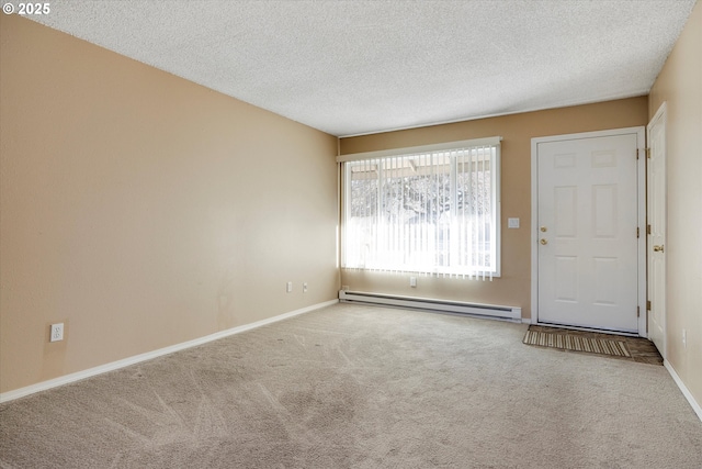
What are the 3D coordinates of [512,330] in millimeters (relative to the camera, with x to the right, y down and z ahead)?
(1742, 1028, 4180)

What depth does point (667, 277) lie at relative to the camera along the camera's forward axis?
304 centimetres

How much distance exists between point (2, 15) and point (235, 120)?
6.37ft

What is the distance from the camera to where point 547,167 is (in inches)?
173

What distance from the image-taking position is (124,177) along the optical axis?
3.12 m

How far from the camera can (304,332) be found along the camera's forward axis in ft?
13.4

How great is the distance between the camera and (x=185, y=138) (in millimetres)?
3615

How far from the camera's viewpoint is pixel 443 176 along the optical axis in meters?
4.98

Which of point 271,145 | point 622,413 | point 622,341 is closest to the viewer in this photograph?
point 622,413

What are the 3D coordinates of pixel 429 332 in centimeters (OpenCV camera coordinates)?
(82, 102, 407)

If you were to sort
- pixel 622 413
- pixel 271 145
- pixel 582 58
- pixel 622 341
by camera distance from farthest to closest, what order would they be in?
pixel 271 145
pixel 622 341
pixel 582 58
pixel 622 413

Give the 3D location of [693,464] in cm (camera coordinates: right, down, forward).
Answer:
(158, 106, 179)

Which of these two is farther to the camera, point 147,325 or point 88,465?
point 147,325

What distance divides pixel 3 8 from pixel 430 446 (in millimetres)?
3587

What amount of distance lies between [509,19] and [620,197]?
8.24 feet

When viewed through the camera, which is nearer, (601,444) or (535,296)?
(601,444)

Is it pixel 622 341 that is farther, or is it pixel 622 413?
pixel 622 341

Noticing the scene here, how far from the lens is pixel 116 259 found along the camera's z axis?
3.07 metres

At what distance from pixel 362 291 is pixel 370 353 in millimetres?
2238

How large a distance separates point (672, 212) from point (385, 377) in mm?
2445

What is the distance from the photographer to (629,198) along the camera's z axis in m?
3.99

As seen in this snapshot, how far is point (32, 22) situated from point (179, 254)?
1.94 metres

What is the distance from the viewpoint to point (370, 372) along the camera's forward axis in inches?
115
